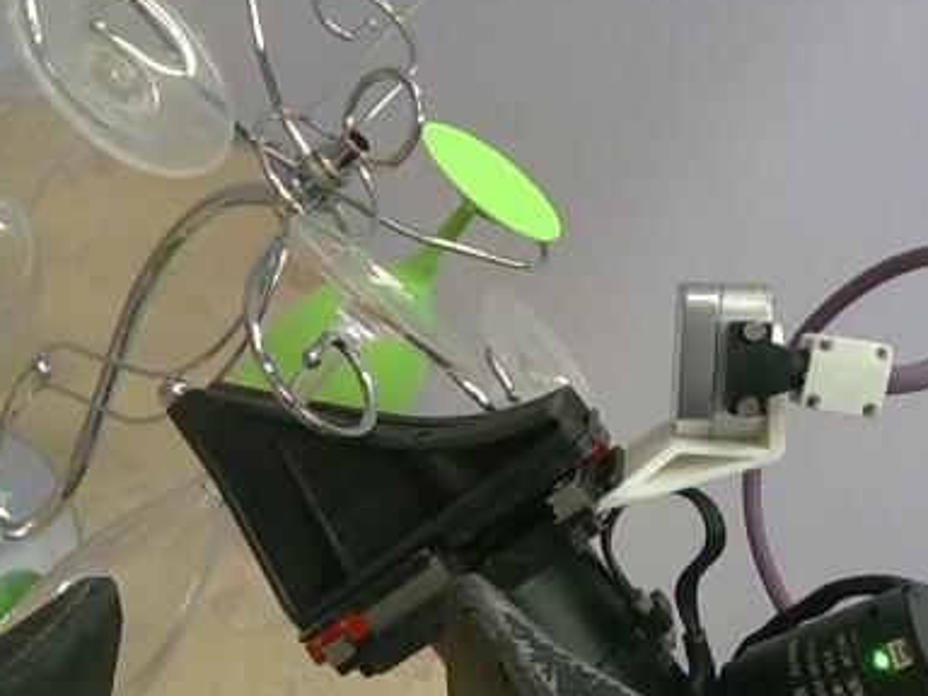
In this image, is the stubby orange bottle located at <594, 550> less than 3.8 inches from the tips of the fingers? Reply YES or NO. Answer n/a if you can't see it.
n/a
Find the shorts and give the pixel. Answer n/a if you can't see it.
n/a
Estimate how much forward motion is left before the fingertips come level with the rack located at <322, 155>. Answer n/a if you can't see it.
That'd be 8.5 inches.
